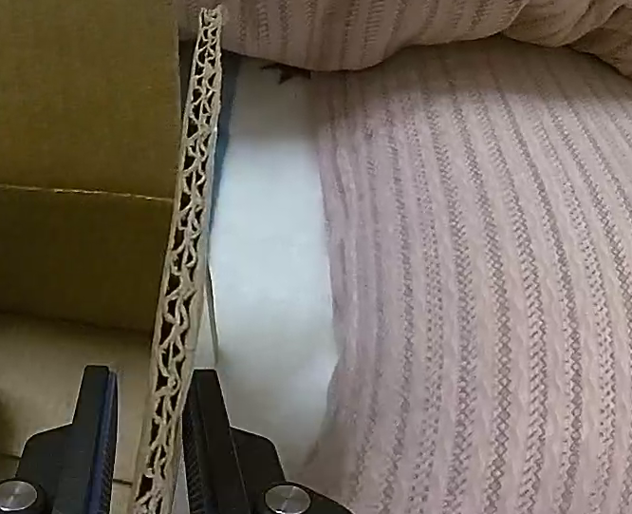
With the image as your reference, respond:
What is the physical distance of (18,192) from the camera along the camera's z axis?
15.4 centimetres

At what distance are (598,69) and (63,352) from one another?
306 millimetres

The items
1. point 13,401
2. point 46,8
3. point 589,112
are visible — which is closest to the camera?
point 46,8

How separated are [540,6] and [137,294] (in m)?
0.209

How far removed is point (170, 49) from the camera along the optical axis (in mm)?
128

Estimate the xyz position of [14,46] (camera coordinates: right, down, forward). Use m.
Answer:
(-0.073, -0.054, 0.124)

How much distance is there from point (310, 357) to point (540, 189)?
11.9 cm

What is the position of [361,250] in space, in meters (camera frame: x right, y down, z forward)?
(0.019, -0.003, 0.244)

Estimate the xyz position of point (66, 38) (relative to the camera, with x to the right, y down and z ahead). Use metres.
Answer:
(-0.058, -0.054, 0.125)

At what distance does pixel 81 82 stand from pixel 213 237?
0.496ft

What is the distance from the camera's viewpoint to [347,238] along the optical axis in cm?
25.6

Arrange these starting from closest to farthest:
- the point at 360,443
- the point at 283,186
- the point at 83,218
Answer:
the point at 83,218
the point at 360,443
the point at 283,186

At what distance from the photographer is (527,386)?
175mm

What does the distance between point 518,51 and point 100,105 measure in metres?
0.232

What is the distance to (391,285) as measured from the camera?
8.65 inches

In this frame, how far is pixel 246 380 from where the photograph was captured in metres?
0.246

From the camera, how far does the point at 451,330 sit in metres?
0.194

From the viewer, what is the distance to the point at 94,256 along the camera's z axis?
0.184 meters

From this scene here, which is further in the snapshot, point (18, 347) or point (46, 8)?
point (18, 347)

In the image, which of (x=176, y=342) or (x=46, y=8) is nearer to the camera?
(x=176, y=342)

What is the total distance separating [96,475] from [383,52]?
24.5 cm

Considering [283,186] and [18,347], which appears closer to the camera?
[18,347]

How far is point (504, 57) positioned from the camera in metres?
0.280
